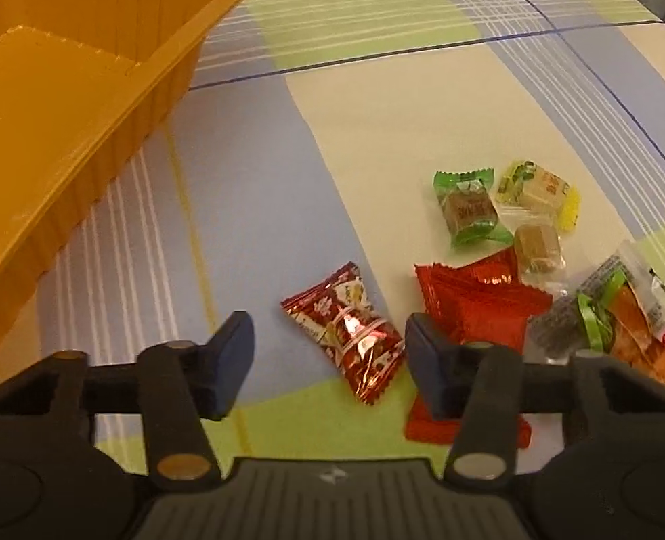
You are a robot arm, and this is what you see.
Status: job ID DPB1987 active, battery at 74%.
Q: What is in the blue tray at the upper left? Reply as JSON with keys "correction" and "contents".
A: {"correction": "The tray at the upper left is orange-yellow, not blue.", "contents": "nothing visible"}
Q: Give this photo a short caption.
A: A gripper hovers over assorted wrapped sweets on a checked tablecloth.
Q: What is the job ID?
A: DPB1987
Q: Tell me which of the red-and-white candy @ [346, 333] and the point at [655, 11] is more distant from the lens.
A: The point at [655, 11]
Q: Estimate the distance from the camera to the point at [405, 474]. Report lengths in cm. Roughly is fine.
A: 6 cm
Q: What's the range from the camera to the point at [586, 96] in cm? Roughly is fine.
A: 29 cm
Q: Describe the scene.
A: Several small wrapped items lie on a tablecloth with blue, green and cream checks, mostly grouped on the right. Part of an orange-yellow container shows at the upper left. A dark two-fingered gripper reaches in from the bottom, with a red-and-white wrapped piece between its fingers.
